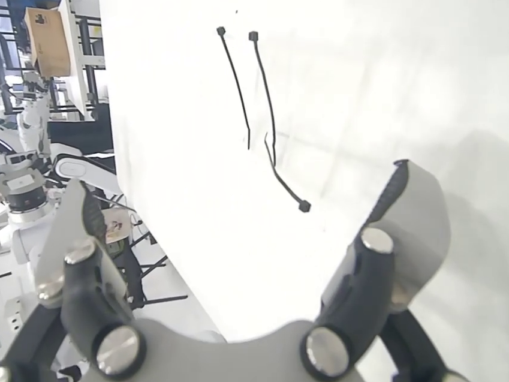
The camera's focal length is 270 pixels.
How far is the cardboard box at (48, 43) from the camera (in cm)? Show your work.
Actual size ~ 36.9 cm
Opposite edges: (43, 9), (53, 77)
Size in the image = sqrt((53 - 43)**2 + (77 - 9)**2) = 69 px
Distance = focal length * actual size / size in the image = 270 * 36.9 / 69 = 144.4 cm
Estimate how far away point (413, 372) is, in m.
0.073
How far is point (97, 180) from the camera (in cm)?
196.1
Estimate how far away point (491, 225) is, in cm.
10.9
